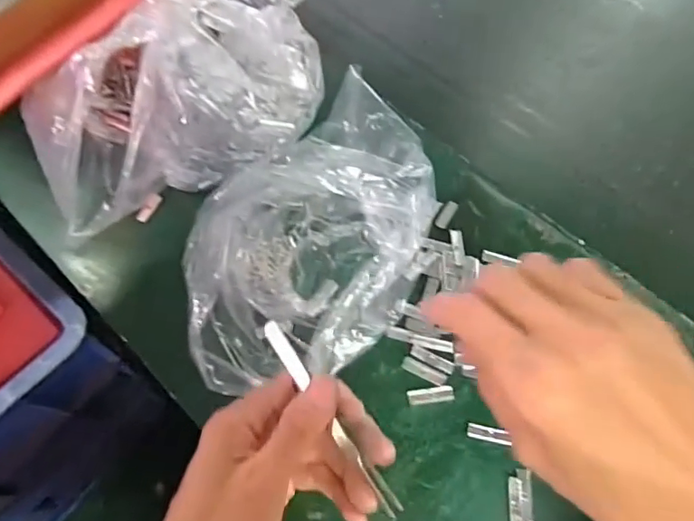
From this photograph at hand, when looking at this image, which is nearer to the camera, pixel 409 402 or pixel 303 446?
pixel 303 446

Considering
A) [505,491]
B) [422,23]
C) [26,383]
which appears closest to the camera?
[505,491]

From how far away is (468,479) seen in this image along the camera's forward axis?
0.33 metres

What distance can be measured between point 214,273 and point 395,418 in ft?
0.52

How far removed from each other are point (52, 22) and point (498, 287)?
401mm

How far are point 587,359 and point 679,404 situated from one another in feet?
0.12

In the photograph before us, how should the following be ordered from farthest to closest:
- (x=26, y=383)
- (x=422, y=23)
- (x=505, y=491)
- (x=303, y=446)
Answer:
1. (x=422, y=23)
2. (x=26, y=383)
3. (x=505, y=491)
4. (x=303, y=446)

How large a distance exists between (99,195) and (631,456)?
15.96 inches

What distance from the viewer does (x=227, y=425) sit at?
0.28 meters

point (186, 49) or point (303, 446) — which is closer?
point (303, 446)

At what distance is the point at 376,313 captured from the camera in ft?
1.22

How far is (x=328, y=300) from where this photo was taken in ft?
1.26

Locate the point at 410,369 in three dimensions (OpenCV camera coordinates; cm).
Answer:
(4.4, 7.4, 36.1)

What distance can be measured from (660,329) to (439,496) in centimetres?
18.6

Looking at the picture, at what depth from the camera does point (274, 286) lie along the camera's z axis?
38.3 centimetres

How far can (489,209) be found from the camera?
403mm

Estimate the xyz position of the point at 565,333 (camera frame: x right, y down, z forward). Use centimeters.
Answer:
(8.2, 2.7, 19.3)

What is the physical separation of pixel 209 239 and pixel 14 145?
0.20m

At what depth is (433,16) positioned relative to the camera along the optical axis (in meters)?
0.78

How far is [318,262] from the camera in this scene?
0.39 meters

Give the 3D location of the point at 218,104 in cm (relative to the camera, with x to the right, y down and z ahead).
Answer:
(-8.4, -10.3, 34.8)

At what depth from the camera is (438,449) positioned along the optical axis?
0.34 m
